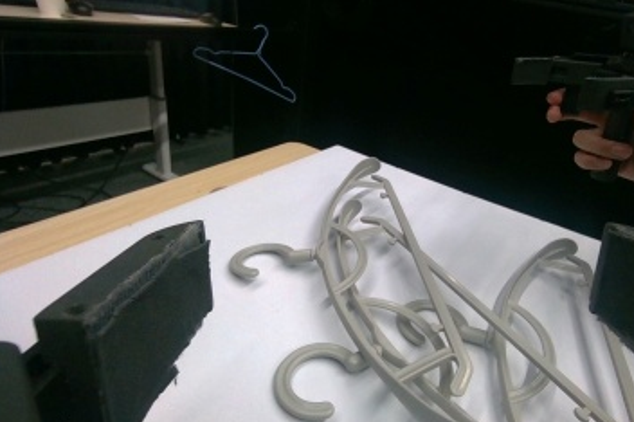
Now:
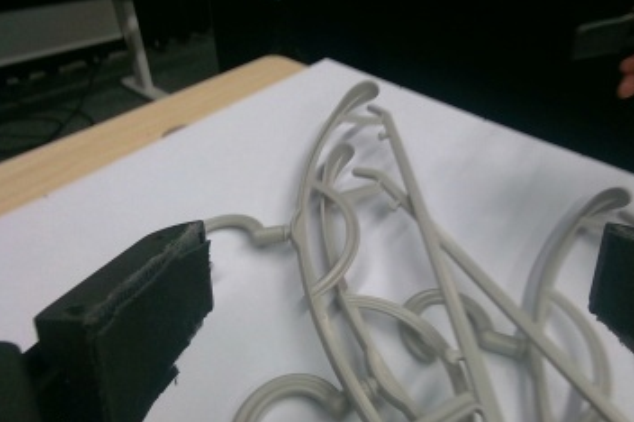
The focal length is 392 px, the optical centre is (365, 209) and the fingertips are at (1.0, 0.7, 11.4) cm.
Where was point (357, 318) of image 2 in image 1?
[367, 312]
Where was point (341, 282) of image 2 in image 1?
[353, 287]
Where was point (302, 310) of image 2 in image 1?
[326, 306]
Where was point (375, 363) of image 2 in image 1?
[381, 336]
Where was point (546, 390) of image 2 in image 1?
[507, 365]
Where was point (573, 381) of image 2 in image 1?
[528, 354]
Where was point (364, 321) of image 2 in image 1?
[372, 315]
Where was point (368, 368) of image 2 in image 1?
[375, 340]
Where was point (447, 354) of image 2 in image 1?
[432, 328]
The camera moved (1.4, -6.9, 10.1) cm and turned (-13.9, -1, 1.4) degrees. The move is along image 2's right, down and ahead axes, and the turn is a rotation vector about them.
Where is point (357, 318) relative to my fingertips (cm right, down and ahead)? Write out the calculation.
Match in image 1: (367, 312)
Lens distortion: small
Without the rotation = (367, 312) rotated by (13.9, 1, -1.4) degrees = (375, 214)
Shift in y = 214 - 318 = -104 px
Pixels from centre = 214 - 209 = 5 px
Depth = (focal length × move down - pixels from centre × move ahead) / shift = (392 × (-6.9) - 5 × 10.1) / (-104) = (-2704.8 - 50.5) / (-104) = -2755.3 / (-104) = 26.5 cm
Right of the camera = (x - centre x) × depth / focal length = (357 - 365) × 26.5 / 392 = -0.5 cm
Down from the camera = (y - centre y) × depth / focal length = (318 - 209) × 26.5 / 392 = 7.4 cm
Offset = (right, down, depth) - fingertips = (-0.5, 7.4, 26.5) - (1.0, 0.7, 11.4) = (-1.5, 6.7, 15.1) cm
Between the fingers? no
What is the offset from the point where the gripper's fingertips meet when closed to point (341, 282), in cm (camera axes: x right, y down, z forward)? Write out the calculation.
Match in image 1: (353, 287)
Lens distortion: small
Without the rotation = (353, 287) rotated by (13.9, 1, -1.4) degrees = (361, 191)
Shift in y = 191 - 282 = -91 px
Pixels from centre = 191 - 209 = -18 px
Depth = (focal length × move down - pixels from centre × move ahead) / shift = (392 × (-6.9) - (-18) × 10.1) / (-91) = (-2704.8 - (-181.8)) / (-91) = -2523 / (-91) = 27.7 cm
Right of the camera = (x - centre x) × depth / focal length = (341 - 365) × 27.7 / 392 = -1.7 cm
Down from the camera = (y - centre y) × depth / focal length = (282 - 209) × 27.7 / 392 = 5.2 cm
Offset = (right, down, depth) - fingertips = (-1.7, 5.2, 27.7) - (1.0, 0.7, 11.4) = (-2.7, 4.5, 16.3) cm
Between the fingers? no
